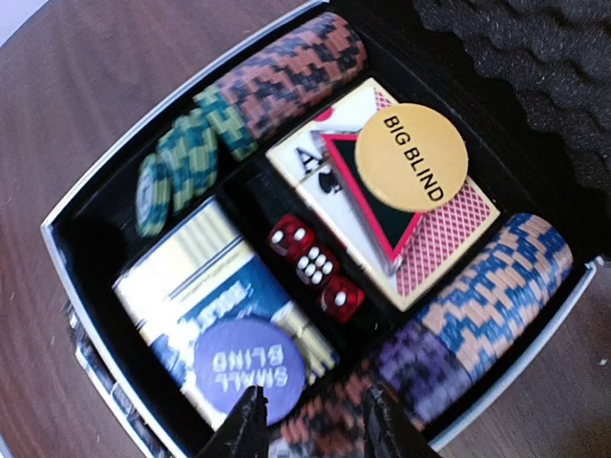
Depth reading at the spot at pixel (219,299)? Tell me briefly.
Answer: Around 130 mm.
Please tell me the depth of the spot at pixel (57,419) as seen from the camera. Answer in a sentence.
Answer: It's 146 mm away.
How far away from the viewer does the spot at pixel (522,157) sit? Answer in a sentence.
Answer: I'd say 119 mm.
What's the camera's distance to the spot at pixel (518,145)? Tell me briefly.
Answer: 120 mm from the camera.
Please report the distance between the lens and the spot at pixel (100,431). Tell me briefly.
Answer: Looks like 144 mm.
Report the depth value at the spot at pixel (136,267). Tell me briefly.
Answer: Around 136 mm.
